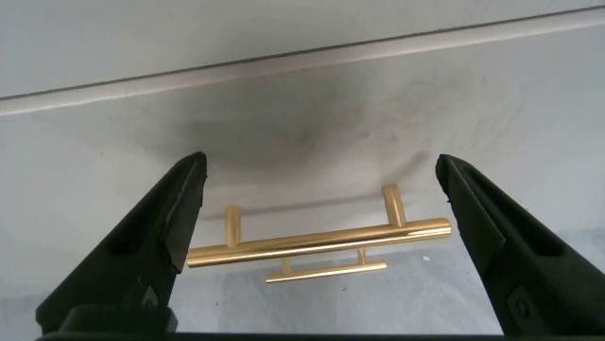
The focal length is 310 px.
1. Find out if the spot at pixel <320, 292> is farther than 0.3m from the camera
yep
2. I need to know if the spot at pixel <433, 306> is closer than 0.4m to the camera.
nope
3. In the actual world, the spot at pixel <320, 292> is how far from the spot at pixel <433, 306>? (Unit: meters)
0.208m
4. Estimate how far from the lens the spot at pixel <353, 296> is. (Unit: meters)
0.589m
